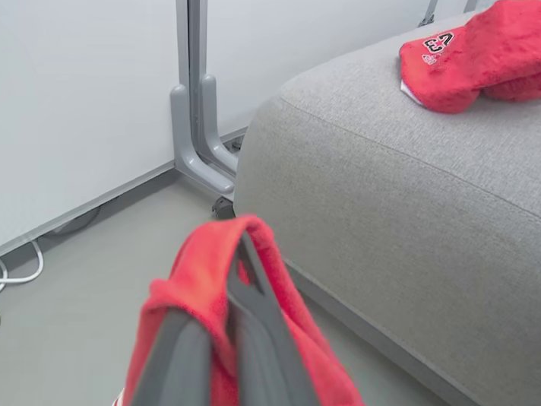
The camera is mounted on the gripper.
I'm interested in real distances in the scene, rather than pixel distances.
1. How far off is the spot at <474, 255> from the spot at <377, 324>?
about 16.7 centimetres
2. How far off is the spot at <71, 371> from the seat @ <468, 215>?
about 54.5 centimetres
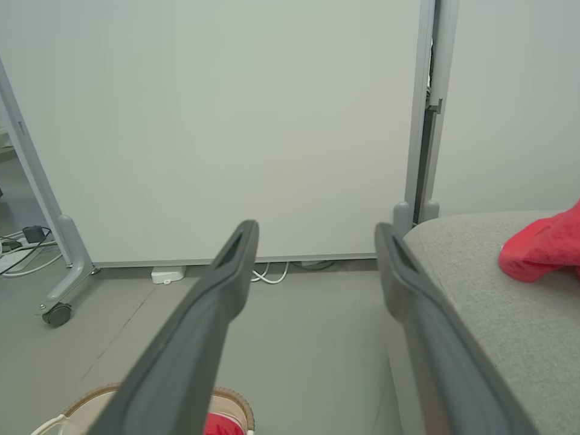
3. How far off is the spot at <558, 116> from the seat @ <515, 338>?
about 67.2 centimetres
4. How far off is the spot at <231, 356> from the spot at <246, 123>?
about 54.3 centimetres
